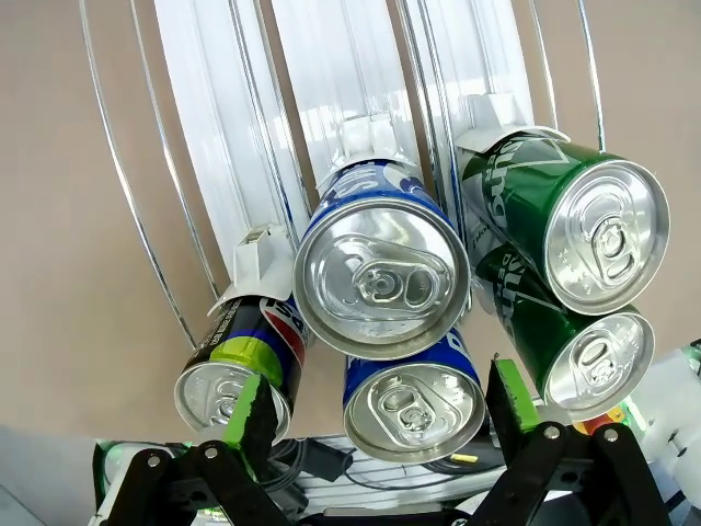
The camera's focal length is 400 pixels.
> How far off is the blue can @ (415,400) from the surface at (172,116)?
Straight line: 21.8cm.
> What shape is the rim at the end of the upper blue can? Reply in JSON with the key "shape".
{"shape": "circle"}
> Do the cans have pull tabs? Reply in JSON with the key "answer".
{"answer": "yes"}
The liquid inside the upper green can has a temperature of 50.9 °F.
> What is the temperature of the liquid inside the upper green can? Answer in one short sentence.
The liquid inside the upper green can is at 50.9 °F.
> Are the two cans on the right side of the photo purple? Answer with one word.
No
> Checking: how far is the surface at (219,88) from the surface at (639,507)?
About 26.6cm, straight-line.
